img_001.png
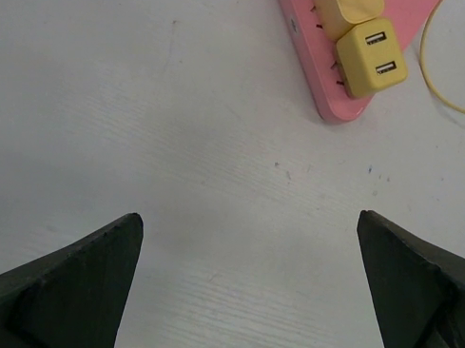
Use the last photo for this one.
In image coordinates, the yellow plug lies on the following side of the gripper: right.
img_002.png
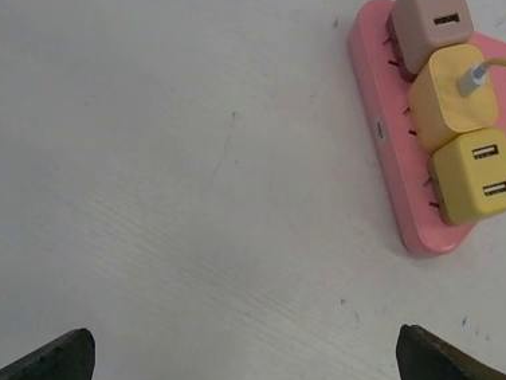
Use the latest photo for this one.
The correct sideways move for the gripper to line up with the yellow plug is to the right.
